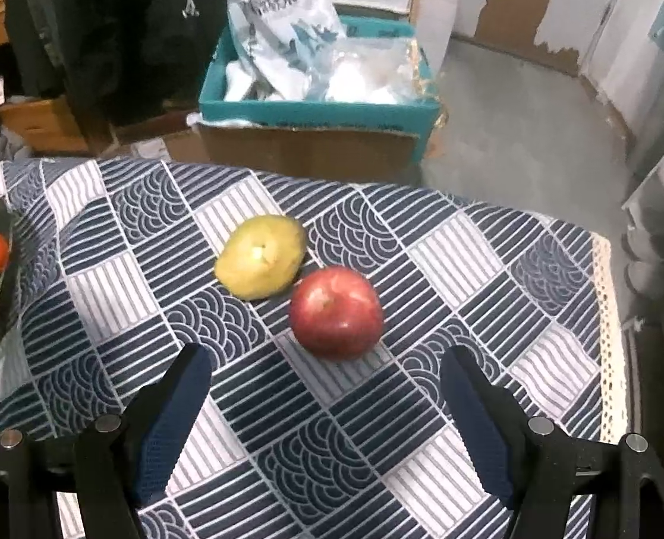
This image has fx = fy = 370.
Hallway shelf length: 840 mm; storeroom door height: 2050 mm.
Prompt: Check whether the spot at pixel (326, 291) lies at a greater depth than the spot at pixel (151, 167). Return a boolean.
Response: false

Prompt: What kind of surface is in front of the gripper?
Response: It is a table covered with a navy and white patterned cloth that has a cream lace edge.

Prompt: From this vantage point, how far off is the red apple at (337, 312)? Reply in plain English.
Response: The red apple at (337, 312) sits 25.5 cm from the camera.

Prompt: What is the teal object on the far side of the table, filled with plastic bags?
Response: An open box or bin

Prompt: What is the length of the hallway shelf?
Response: The hallway shelf is 840 mm long.

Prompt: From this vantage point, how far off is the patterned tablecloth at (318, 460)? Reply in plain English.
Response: The patterned tablecloth at (318, 460) sits 25.6 cm from the camera.

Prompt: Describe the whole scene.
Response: Two pieces of fruit, one yellow and one red, sit close together on a table with a dark blue and white patterned cloth. Black gripper fingers reach in from the left and right at the bottom. Behind the table are a teal container holding plastic bags, a grey floor and a wall with peeling paint.

